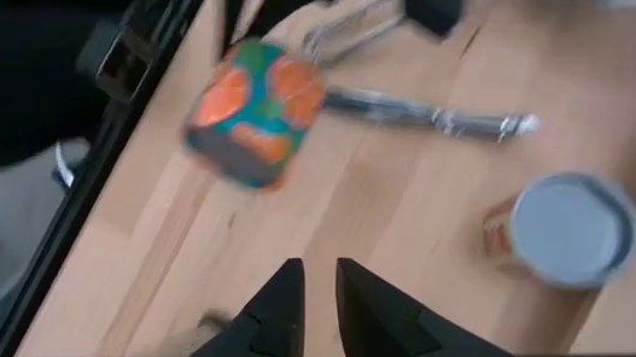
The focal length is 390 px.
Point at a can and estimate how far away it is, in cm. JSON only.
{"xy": [561, 229], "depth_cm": 22.6}
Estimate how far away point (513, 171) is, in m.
0.28
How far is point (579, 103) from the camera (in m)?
0.28
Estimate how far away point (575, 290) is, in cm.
26.0
